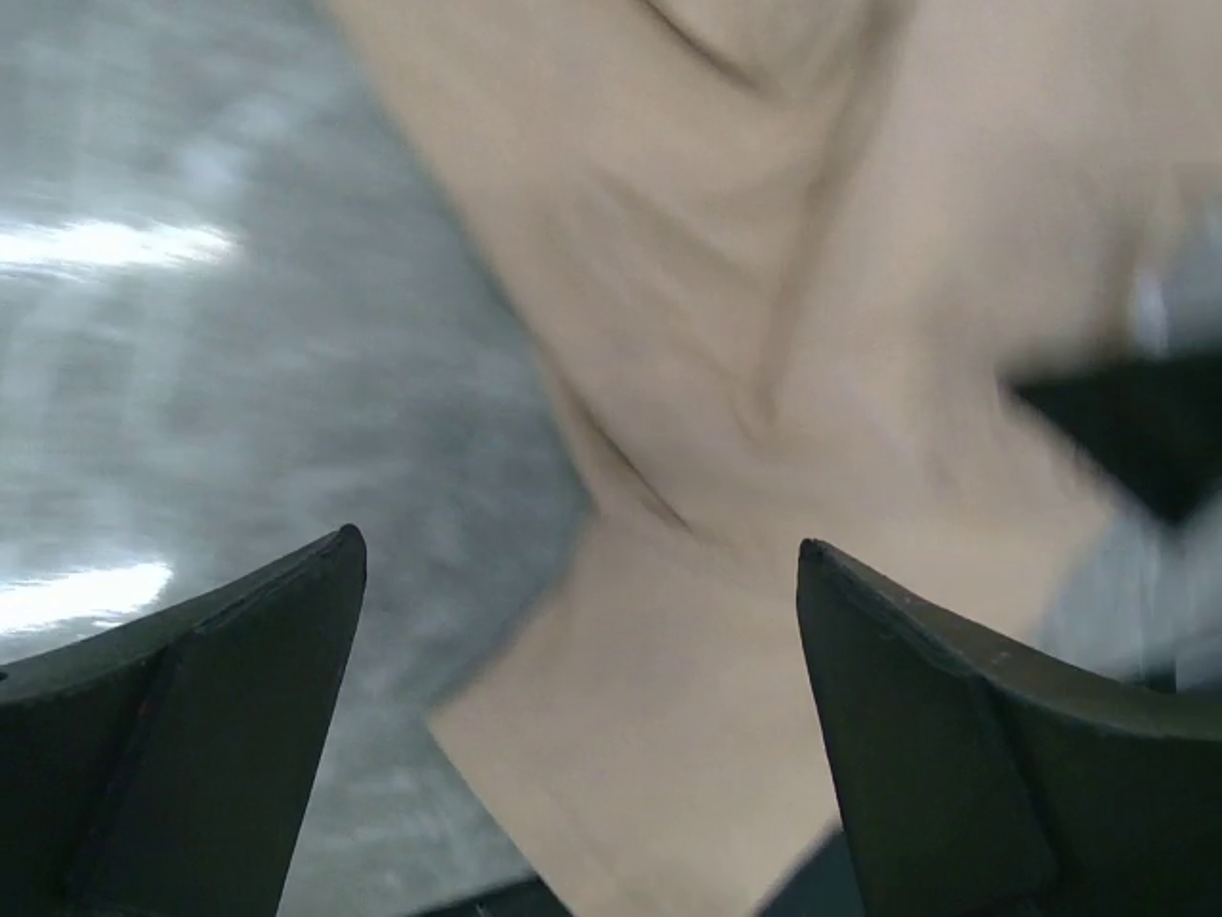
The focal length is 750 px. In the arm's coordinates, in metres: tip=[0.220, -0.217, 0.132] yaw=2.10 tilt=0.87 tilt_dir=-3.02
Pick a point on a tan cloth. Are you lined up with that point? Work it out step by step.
Tan cloth: pixel (778, 228)
Spot straight below the gripper: (445, 482)
Gap right in the picture ≈ 0.131 m
Gap up in the picture ≈ 0.097 m
Picture right, in the arm's axes = (cos(yaw), sin(yaw)) = (cos(2.10), sin(2.10)) = (-0.505, 0.863)
Picture up, in the arm's axes = (-sin(yaw), cos(yaw)) = (-0.863, -0.505)
Move = gap right × picture right + gap up × picture up = 0.131 × (-0.505, 0.863) + 0.097 × (-0.863, -0.505) = (-0.150, 0.064) m
New position = tip + move = (0.220, -0.217) + (-0.150, 0.064) = (0.070, -0.153) m
Distance to move = √((-0.150)² + 0.064²) = 0.163 m
Lined up (within 0.02 m)? 0.163 ≥ 0.02, so no
